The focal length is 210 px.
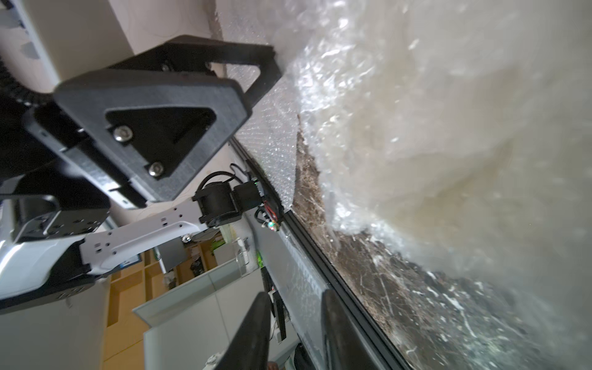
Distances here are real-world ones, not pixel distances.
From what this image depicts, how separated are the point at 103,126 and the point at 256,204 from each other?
1.373 feet

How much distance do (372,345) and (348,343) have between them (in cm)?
29.1

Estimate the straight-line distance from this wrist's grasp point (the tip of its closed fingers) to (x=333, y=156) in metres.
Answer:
0.067

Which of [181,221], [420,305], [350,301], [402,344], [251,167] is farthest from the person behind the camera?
[251,167]

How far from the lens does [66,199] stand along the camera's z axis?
17.6cm

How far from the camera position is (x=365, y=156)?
0.298 feet

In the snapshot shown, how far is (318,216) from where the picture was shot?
309 millimetres

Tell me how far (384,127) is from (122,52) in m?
0.165

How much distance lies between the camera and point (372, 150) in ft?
0.288

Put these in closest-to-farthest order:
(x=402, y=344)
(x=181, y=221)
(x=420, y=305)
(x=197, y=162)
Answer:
1. (x=197, y=162)
2. (x=420, y=305)
3. (x=402, y=344)
4. (x=181, y=221)

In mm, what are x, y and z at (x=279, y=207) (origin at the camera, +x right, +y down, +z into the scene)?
(-32, 47, 444)

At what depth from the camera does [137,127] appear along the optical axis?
4.10 inches

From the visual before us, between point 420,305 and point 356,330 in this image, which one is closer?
point 420,305

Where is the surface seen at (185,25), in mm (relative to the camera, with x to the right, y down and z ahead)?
(-278, -374, 523)

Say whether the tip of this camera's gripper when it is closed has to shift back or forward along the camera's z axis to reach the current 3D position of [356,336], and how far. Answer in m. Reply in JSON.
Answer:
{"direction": "back", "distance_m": 0.029}

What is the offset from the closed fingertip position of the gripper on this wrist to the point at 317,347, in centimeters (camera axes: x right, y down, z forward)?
(6.0, 35.4, 45.6)

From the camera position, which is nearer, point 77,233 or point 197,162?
point 197,162

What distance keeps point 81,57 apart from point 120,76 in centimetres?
4.9

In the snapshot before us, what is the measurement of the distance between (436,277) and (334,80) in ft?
0.533

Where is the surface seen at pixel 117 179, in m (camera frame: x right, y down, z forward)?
(-0.098, -0.002, 0.114)

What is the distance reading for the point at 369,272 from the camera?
0.243m

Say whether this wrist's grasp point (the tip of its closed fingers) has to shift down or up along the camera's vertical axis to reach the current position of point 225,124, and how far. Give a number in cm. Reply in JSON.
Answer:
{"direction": "up", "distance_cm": 7.6}

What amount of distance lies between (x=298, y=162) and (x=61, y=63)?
0.797ft

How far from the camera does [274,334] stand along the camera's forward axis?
3.247 feet

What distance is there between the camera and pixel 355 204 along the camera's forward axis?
0.098 m

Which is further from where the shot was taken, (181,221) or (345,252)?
(181,221)

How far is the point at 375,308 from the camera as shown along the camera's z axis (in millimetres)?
257
